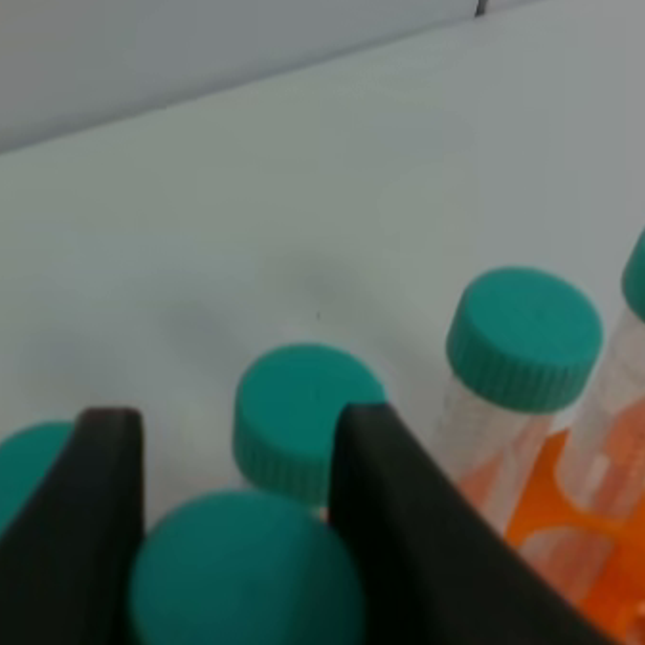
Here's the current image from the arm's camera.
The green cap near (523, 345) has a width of 22 millimeters.
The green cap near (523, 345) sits 179 millimeters from the camera.
